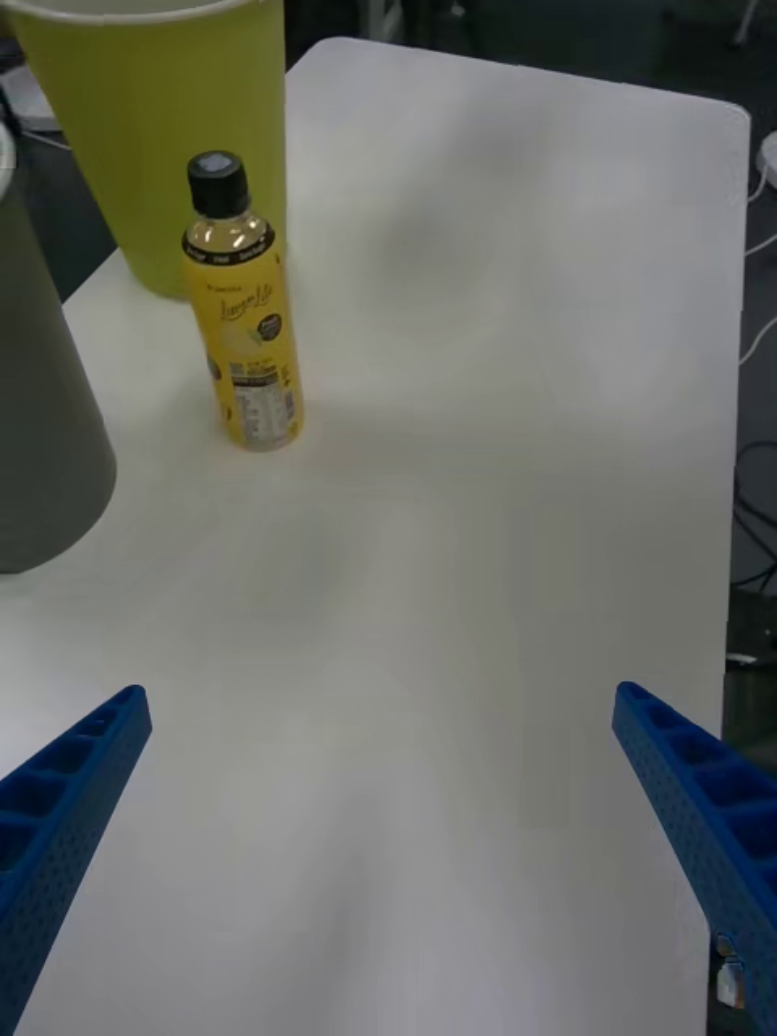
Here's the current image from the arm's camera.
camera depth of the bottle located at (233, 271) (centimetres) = 36.0
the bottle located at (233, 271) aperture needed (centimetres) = 5.7
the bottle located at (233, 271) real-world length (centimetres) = 20.6
